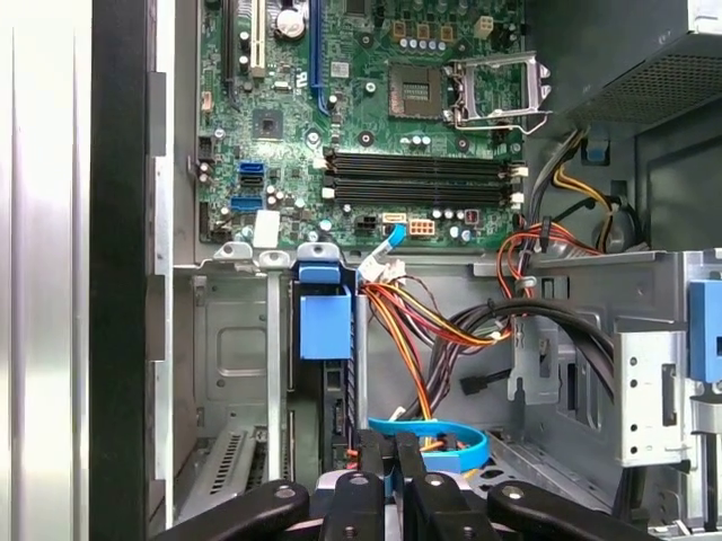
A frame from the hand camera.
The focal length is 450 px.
1. I'd like the distance from the camera to the spot at pixel (123,407). In m, please.
0.16
2. Please tell me the depth of the spot at pixel (204,316) as seen from the camera. In m, please.
0.33
3. Roughly how far is the spot at pixel (519,157) from the spot at pixel (123,407) in the actual scene, in m?
0.31
4. What's the distance from my viewpoint to the spot at pixel (51,103), in m?
0.32
5. Tell me the distance from the camera to the spot at pixel (236,409). In m, please.
0.33
6. Which is the far one, the spot at pixel (519,157) or the spot at pixel (100,450)?
spot at pixel (519,157)
7. How far is the spot at pixel (254,321) from where the picture was taken, in m?
0.33
8. Work out how far the spot at pixel (100,450) is from the spot at pixel (204,316). In m, please.
0.17
